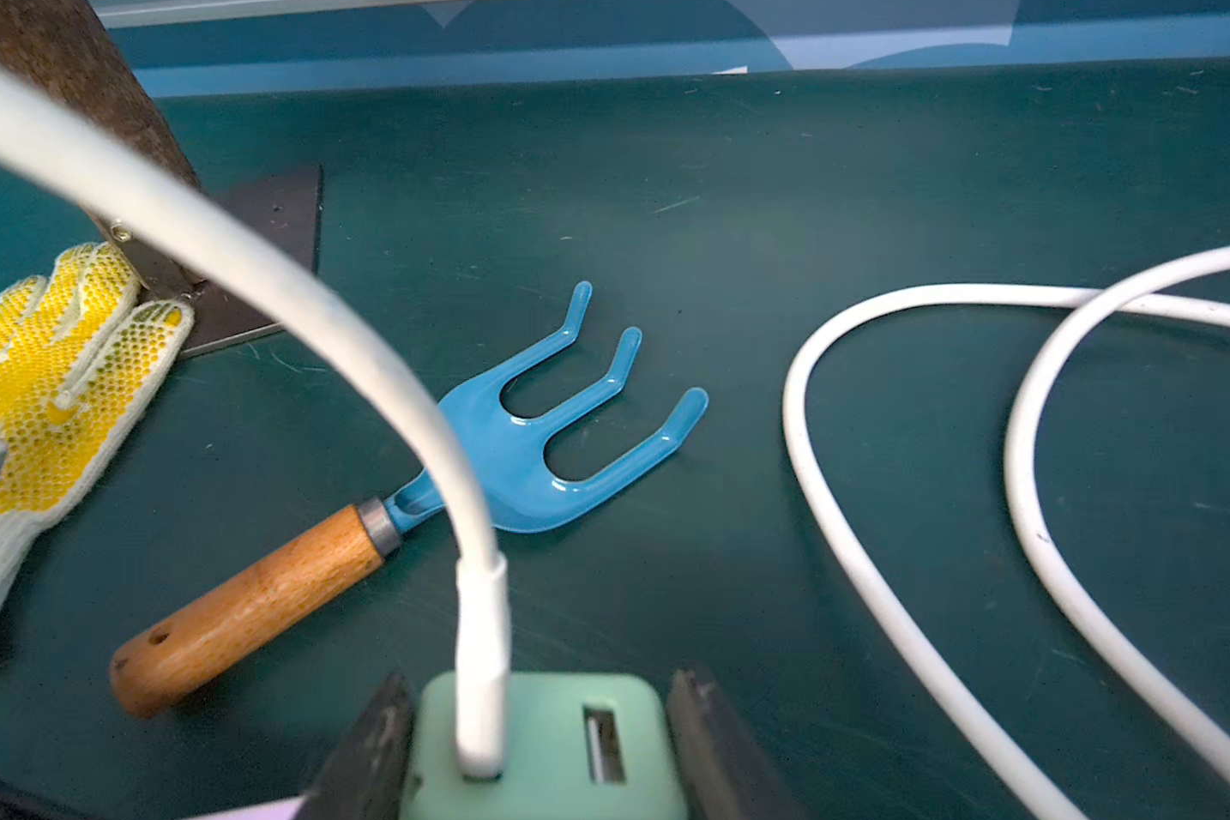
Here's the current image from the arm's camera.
[request] Determine the physical width of the wooden handle at pixel (231, 621). Use cm.
[reply] 2.2 cm
[request] Give me the range from the camera to the yellow glove at pixel (53, 378). Use cm.
[reply] 27.0 cm
